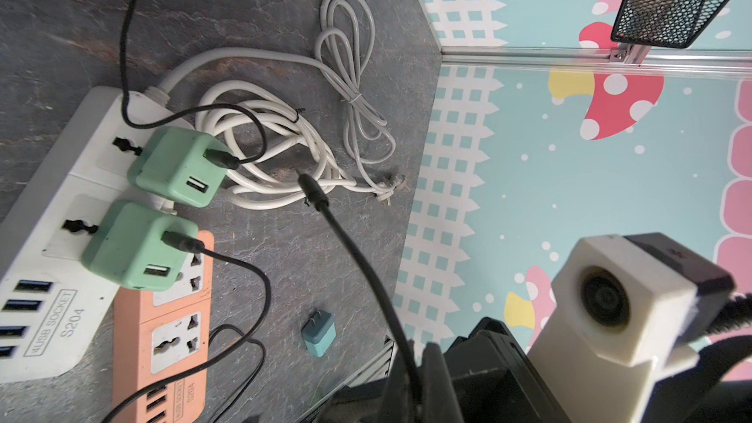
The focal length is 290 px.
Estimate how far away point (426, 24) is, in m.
0.63
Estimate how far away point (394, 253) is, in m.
0.68
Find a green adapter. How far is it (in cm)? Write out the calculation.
Pixel: (127, 254)
Opposite edges: (98, 228), (182, 265)
Span in the image = sqrt((182 - 98)**2 + (265 - 228)**2) = 92 px
True span ~ 5.1 cm
Distance = focal length * true span / span in the image = 290 * 5.1 / 92 = 16.1 cm
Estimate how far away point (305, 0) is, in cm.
32.1
